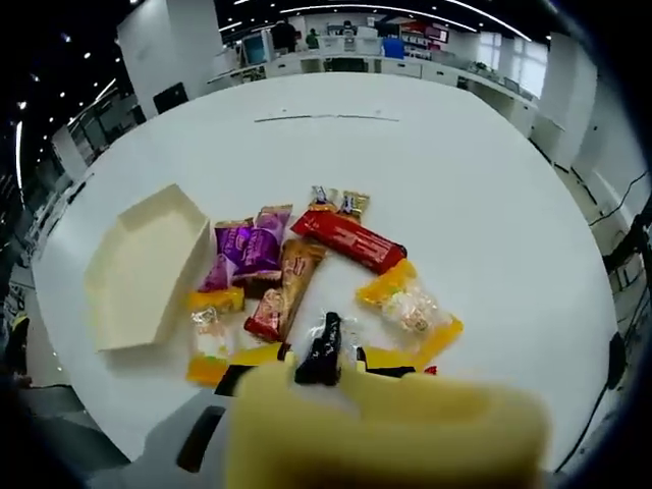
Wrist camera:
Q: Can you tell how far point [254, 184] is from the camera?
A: 0.245 metres or so.
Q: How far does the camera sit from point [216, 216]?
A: I'd say 0.220 metres.
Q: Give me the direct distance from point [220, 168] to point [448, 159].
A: The distance is about 0.337 metres.
